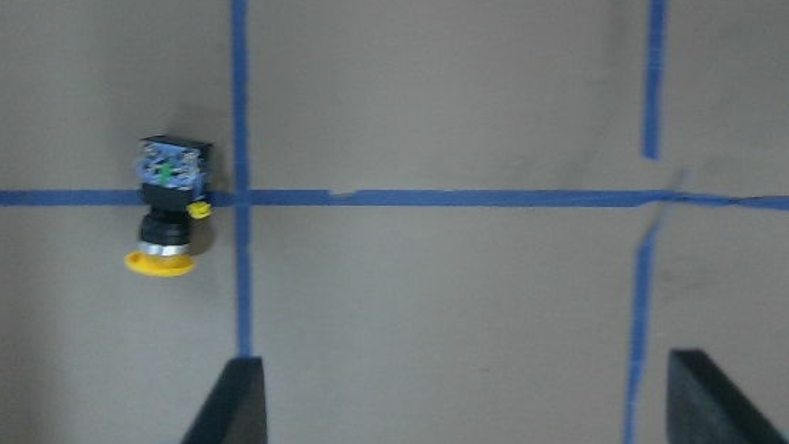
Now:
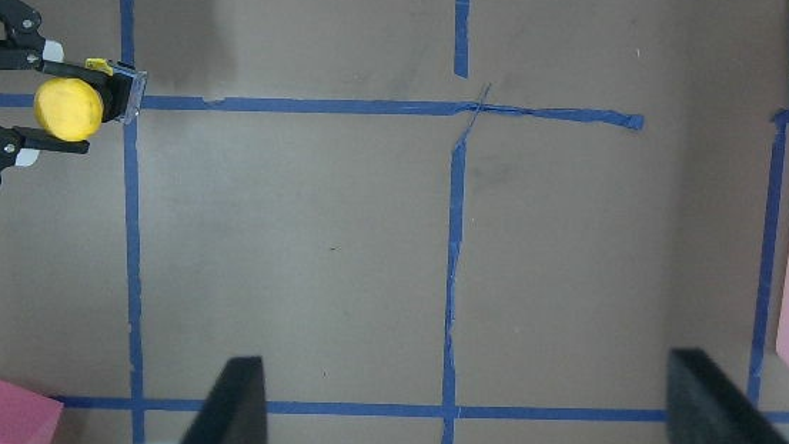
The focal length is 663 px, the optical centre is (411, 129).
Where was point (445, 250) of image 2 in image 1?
[627, 370]
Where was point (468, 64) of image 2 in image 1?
[660, 144]
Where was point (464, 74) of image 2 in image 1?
[654, 157]
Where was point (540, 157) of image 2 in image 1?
[748, 257]
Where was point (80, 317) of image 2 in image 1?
out of view
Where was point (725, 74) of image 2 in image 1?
out of view
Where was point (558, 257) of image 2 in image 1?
[768, 377]
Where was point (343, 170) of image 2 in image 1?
[501, 275]
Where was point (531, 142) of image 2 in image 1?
[737, 238]
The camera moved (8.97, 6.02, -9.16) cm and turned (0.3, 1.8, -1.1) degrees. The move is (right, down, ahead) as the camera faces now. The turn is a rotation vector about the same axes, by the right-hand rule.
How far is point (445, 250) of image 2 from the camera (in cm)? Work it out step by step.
Match in image 1: (627, 370)
Lens distortion: small
Corrected for the turn = (627, 370) rotated by (-0.3, -1.8, 1.1) degrees = (600, 375)
Shift in x = 600 - 445 = 155 px
Pixels from centre = 600 - 411 = 189 px
Depth = (focal length * move right - pixels from centre * move ahead) / shift = (663 * 8.97 - 189 * (-9.16)) / 155 = (5947.11 - (-1731.24)) / 155 = 7678.35 / 155 = 49.5 cm
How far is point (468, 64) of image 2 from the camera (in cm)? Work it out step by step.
Match in image 1: (660, 144)
Lens distortion: small
Corrected for the turn = (660, 144) rotated by (-0.3, -1.8, 1.1) degrees = (636, 152)
Shift in x = 636 - 468 = 168 px
Pixels from centre = 636 - 411 = 225 px
Depth = (focal length * move right - pixels from centre * move ahead) / shift = (663 * 8.97 - 225 * (-9.16)) / 168 = (5947.11 - (-2061)) / 168 = 8008.11 / 168 = 47.7 cm
